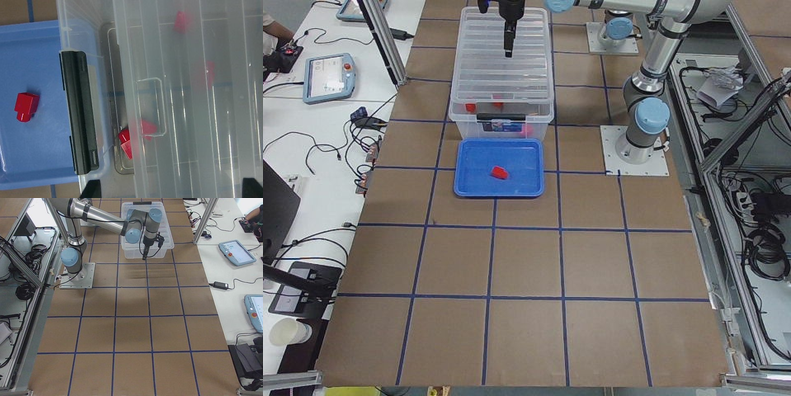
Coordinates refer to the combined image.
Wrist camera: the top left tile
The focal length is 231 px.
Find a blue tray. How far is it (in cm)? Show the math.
Position in the image: (35, 165)
Edge pixels: (17, 24), (34, 186)
Apparent span = sqrt((34 - 17)^2 + (186 - 24)^2) = 163 px
True span ≈ 32.7 cm
Depth = focal length * true span / apparent span = 231 * 32.7 / 163 = 46.3 cm
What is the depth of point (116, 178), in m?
0.504
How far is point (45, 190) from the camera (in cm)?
50.3
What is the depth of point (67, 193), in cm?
50.6
